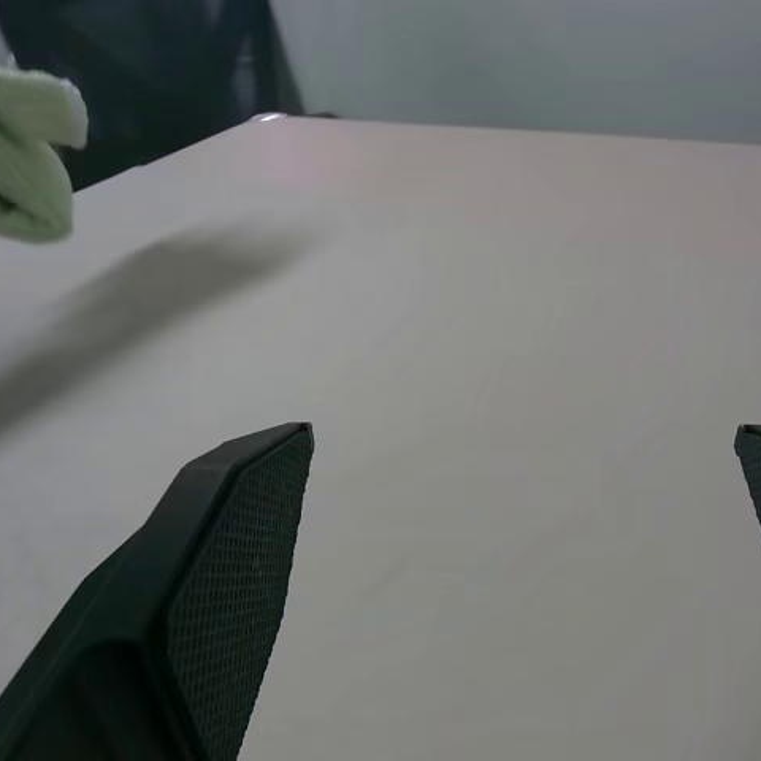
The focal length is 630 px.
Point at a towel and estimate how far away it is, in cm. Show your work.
Pixel: (13, 143)
Opposite edges: (22, 70), (22, 241)
Size in pixels = 241 - 70 = 171 px
True size ≈ 9.8 cm
Distance = focal length · true size / size in pixels = 630 · 9.8 / 171 = 36.1 cm
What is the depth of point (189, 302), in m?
0.40
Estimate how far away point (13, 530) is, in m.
0.26
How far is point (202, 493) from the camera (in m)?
0.07
